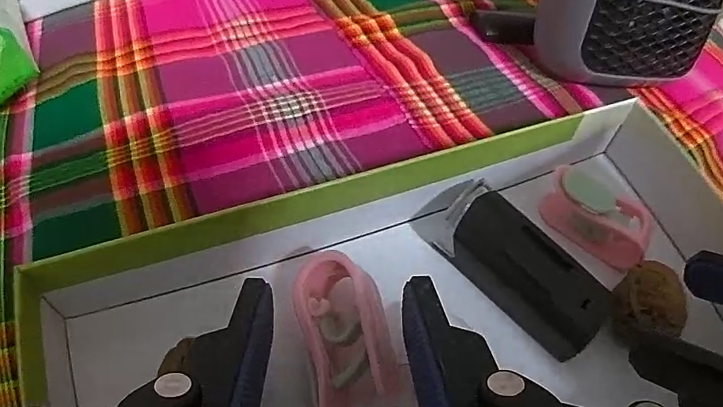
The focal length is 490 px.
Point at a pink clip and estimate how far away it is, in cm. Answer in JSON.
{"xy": [338, 309], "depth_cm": 13.6}
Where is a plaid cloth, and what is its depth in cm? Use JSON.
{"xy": [307, 46], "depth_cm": 24.3}
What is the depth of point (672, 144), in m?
0.17
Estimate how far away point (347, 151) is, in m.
0.20
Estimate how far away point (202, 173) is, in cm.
18.3
